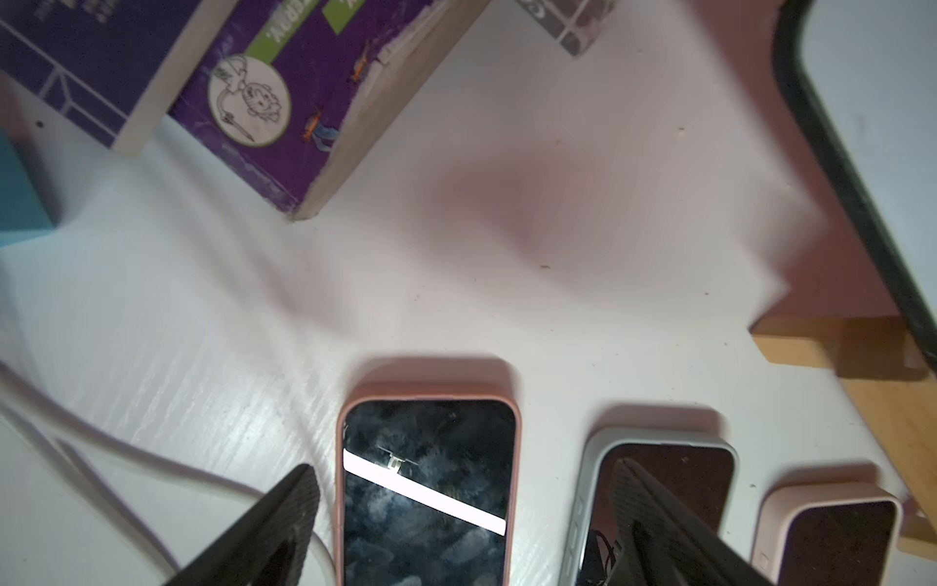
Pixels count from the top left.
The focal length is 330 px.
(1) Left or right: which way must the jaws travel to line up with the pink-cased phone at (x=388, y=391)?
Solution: Left.
